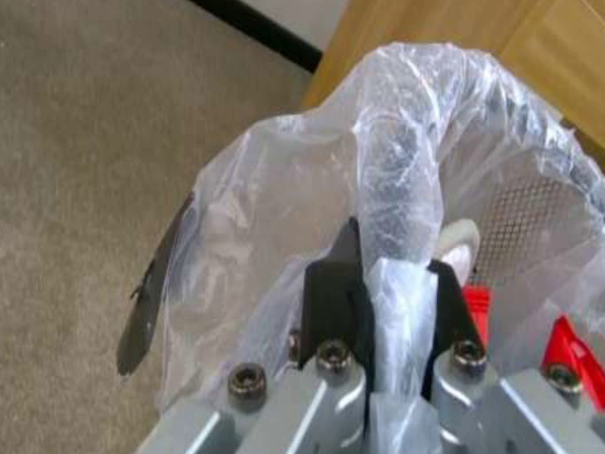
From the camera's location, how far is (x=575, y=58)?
0.419 meters

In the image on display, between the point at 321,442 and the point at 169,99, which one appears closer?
the point at 321,442

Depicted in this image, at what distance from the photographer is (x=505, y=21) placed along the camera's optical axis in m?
0.417

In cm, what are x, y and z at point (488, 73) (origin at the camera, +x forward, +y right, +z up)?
(14.9, 6.6, 4.1)

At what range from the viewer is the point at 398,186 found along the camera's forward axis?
109mm

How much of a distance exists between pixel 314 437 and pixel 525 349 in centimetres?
17.6

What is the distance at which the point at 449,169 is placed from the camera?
0.172 meters

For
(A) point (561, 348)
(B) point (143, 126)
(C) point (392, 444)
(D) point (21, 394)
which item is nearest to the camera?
(C) point (392, 444)

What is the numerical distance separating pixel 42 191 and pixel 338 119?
21.54 inches

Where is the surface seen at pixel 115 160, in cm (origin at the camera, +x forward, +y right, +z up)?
(65.4, -27.2, 7.3)

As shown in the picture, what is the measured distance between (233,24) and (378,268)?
99.7cm

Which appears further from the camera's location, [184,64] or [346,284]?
[184,64]

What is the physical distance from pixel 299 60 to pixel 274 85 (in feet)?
0.431

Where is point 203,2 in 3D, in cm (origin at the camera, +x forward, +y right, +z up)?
(99.0, -21.6, 37.5)

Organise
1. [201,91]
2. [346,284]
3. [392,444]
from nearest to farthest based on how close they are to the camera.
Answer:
1. [392,444]
2. [346,284]
3. [201,91]

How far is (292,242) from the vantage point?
0.156 m

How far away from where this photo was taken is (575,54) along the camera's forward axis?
41.7cm

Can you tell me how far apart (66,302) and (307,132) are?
1.498ft

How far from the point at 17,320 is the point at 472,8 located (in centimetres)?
55.5

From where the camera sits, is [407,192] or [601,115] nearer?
[407,192]

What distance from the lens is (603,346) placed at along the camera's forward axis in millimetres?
206

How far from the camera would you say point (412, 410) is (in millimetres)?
93

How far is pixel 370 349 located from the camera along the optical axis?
0.332 feet
